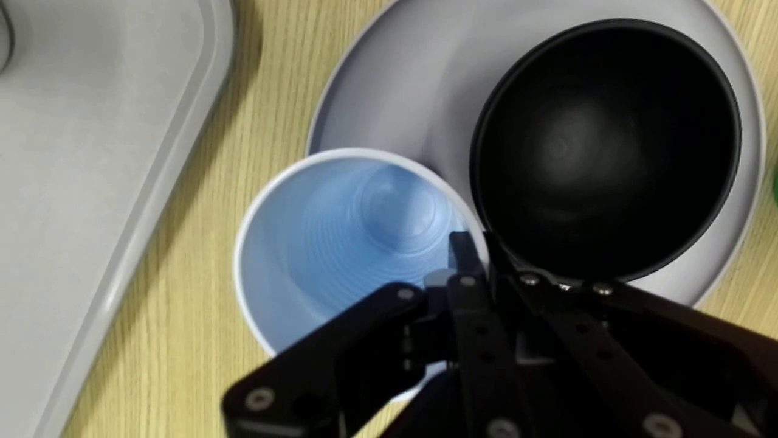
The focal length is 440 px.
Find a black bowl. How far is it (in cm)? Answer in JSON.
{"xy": [608, 151], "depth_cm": 25.1}
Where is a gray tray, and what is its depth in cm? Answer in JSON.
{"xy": [90, 212], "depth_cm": 26.7}
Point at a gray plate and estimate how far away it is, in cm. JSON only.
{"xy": [389, 90], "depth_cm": 24.9}
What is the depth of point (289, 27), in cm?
24.2
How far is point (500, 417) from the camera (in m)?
0.071
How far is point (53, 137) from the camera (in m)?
0.253
